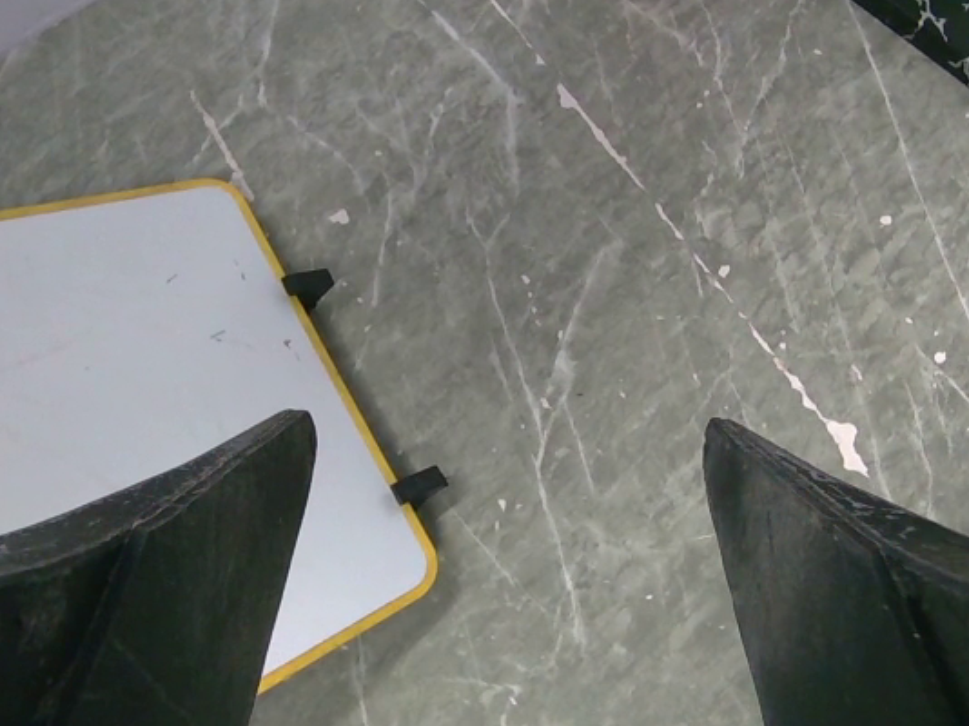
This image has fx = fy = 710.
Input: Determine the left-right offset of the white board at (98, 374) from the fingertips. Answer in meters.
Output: 0.224 meters left
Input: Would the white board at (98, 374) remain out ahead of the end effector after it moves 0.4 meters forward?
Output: no
